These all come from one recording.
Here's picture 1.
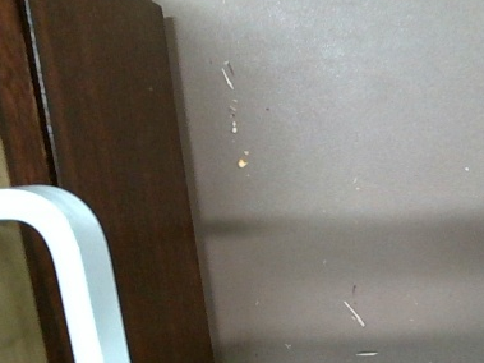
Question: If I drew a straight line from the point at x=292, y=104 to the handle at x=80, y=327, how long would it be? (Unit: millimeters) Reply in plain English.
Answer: Around 166 mm.

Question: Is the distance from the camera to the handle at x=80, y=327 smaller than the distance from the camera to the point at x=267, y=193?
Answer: Yes

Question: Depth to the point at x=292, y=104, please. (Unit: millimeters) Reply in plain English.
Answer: Approximately 254 mm.

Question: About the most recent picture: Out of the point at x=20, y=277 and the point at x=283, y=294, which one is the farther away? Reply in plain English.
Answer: The point at x=283, y=294, by depth.

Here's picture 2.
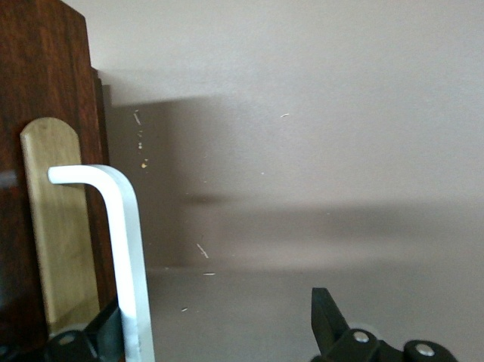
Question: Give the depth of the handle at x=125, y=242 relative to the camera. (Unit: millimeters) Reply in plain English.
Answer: About 118 mm from the camera.

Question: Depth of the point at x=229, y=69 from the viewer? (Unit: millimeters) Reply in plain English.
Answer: Roughly 260 mm from the viewpoint.

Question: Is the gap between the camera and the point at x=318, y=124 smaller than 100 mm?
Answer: No

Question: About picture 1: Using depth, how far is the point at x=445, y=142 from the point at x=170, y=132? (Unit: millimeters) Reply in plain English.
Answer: Close to 136 mm.

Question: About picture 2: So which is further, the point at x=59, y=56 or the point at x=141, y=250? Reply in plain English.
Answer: It would be the point at x=59, y=56.

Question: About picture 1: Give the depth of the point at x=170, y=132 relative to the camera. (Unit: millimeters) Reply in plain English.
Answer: It's about 257 mm away.

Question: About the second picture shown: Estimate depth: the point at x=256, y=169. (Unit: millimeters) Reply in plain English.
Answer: Around 267 mm.

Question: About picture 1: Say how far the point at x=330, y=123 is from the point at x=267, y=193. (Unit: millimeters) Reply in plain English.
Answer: I'd say 49 mm.

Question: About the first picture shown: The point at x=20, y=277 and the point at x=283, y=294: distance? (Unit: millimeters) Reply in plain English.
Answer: 152 mm

